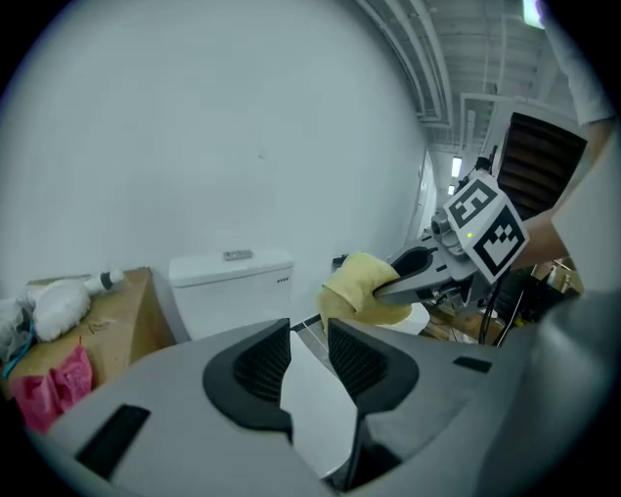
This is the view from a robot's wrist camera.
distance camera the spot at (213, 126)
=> Roughly 356 mm
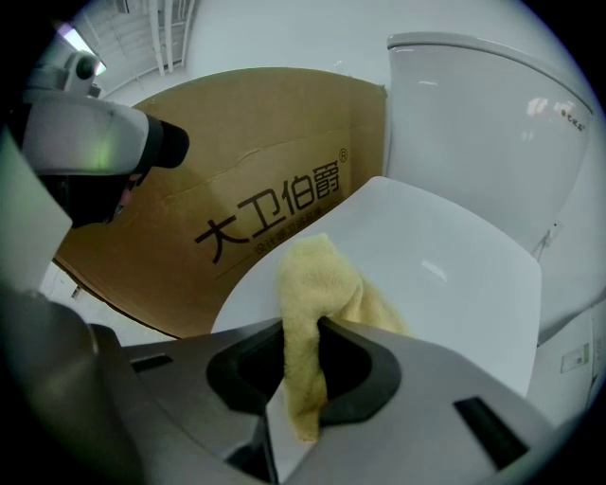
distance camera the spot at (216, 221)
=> Roughly 217 mm
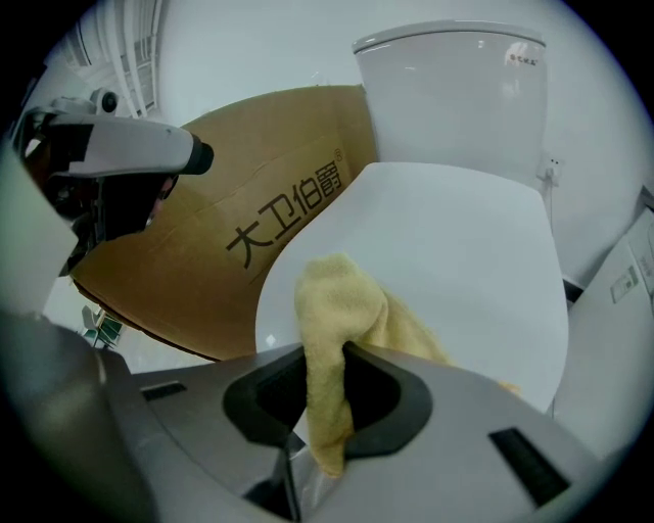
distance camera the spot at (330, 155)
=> Roughly 363 mm
